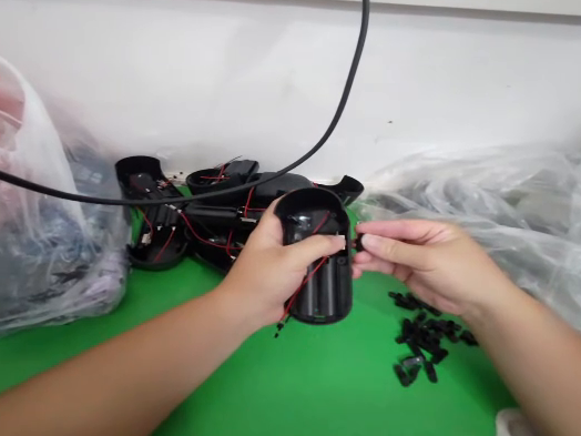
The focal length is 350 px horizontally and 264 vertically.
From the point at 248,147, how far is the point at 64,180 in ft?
0.840

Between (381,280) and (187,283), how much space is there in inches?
8.42

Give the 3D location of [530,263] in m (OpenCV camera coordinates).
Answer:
(0.208, 0.050, 0.306)

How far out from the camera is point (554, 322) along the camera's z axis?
0.263 meters

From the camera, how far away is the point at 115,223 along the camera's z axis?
1.240 feet

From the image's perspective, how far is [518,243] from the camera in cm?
30.2

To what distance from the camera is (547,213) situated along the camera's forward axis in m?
0.436

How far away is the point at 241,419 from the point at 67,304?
18.9 cm

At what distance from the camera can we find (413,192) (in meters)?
0.478

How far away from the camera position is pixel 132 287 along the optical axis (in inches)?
15.41

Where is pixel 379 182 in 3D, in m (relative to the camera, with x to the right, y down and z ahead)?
(0.132, -0.071, 0.506)

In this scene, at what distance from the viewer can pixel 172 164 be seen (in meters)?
0.518

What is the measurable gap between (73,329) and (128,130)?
1.046 feet

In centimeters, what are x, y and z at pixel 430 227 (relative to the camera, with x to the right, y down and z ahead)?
(11.9, 0.9, 29.5)

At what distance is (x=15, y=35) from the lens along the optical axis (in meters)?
0.345

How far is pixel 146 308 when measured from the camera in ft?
1.244

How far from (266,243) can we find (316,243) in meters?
0.044

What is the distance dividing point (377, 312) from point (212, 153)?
0.346m
